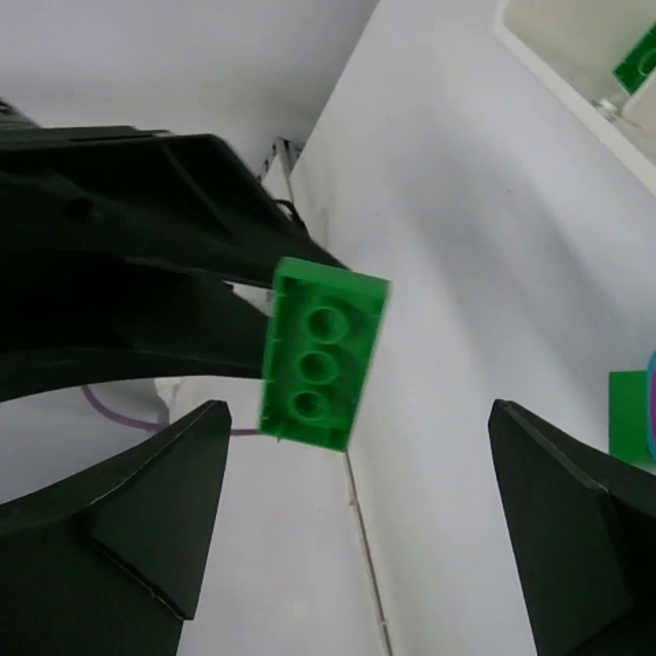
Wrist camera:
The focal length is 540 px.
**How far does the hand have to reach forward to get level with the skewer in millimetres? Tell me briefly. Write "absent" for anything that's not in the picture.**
absent

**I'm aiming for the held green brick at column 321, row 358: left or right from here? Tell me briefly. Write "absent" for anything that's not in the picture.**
left

